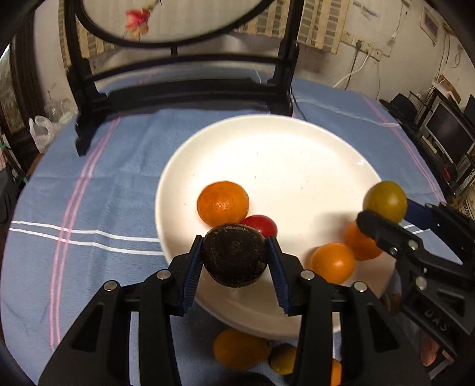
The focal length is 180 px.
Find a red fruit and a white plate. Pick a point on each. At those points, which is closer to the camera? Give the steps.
Red fruit: at (261, 225), depth ≈ 13.7 cm
White plate: at (282, 154), depth ≈ 22.6 cm
Compare the depths: 13.7 < 22.6
Closer to the camera: red fruit
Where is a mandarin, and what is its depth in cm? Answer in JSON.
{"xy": [223, 203], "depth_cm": 14.0}
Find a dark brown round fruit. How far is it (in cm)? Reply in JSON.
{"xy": [234, 255], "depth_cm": 10.2}
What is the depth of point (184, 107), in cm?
28.0
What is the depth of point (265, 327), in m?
0.10
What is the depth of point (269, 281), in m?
0.14
